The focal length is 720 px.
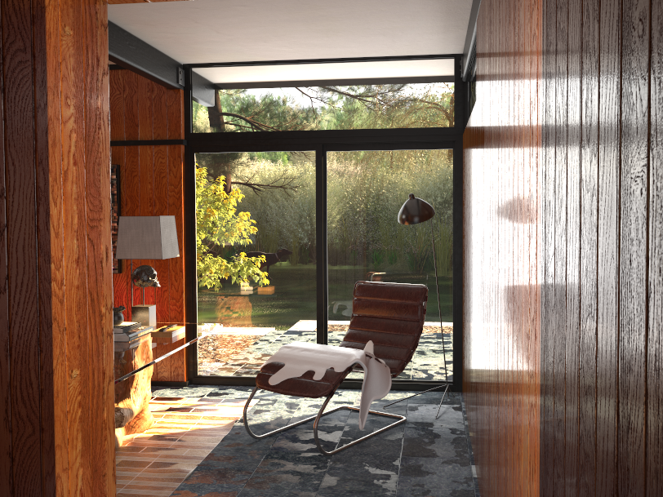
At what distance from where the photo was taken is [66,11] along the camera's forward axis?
1.77 meters

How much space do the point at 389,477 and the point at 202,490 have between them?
0.96 meters

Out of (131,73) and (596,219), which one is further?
(131,73)

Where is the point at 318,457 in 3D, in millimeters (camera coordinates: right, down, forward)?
(-76, 1178, 4087)

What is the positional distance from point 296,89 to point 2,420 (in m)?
4.47

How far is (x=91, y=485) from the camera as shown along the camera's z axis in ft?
6.23

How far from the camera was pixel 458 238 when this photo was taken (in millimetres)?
5517

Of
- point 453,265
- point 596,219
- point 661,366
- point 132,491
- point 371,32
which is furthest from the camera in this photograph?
point 453,265

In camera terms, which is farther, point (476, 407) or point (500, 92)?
point (476, 407)

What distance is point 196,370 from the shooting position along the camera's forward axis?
231 inches

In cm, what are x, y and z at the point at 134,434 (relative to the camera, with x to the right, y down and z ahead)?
(-123, 116, 451)

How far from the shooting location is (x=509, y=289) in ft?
7.17

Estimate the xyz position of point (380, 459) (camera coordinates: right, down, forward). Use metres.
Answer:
(0.28, 1.18, 4.04)

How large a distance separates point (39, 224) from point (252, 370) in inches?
169

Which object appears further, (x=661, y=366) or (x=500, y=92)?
(x=500, y=92)

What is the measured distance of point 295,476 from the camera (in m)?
3.79

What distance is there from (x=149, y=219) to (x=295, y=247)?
1422mm

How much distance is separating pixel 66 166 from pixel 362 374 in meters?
4.23

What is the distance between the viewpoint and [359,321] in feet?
17.0

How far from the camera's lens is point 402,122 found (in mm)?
5554

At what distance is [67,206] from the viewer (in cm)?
177

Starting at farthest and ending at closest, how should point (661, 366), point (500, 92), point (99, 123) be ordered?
1. point (500, 92)
2. point (99, 123)
3. point (661, 366)

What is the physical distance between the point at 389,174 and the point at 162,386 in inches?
97.8
